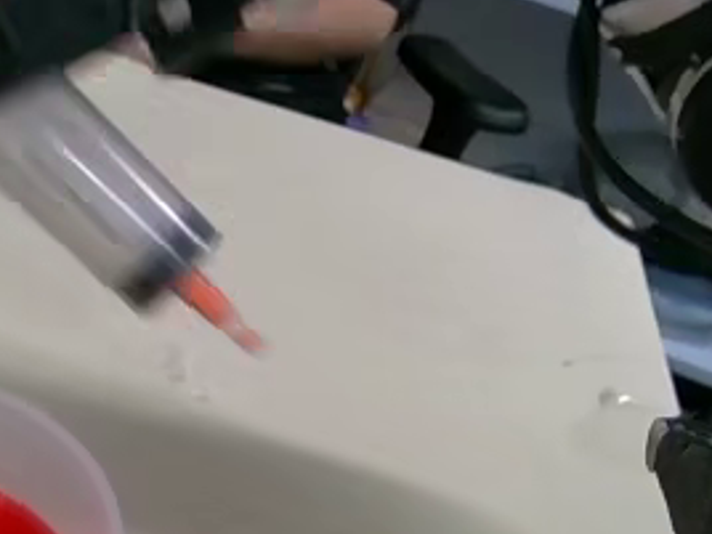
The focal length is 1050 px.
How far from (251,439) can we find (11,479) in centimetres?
18.3

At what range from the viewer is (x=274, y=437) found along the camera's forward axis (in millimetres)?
406

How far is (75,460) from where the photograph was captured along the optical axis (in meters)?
0.213

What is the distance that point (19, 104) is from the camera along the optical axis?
0.232 meters

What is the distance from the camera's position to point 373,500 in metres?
0.391

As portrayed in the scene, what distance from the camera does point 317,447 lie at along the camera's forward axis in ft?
1.339

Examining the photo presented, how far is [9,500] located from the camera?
22.1 cm

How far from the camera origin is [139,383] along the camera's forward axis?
408mm

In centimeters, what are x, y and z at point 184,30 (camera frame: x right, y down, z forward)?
(-4.0, -5.5, 24.7)

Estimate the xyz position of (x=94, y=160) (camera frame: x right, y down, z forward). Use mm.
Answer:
(-61, -25, 243)

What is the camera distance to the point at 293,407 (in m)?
0.426

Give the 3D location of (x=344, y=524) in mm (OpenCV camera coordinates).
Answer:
(-4, 93, 372)

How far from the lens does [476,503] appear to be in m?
0.410
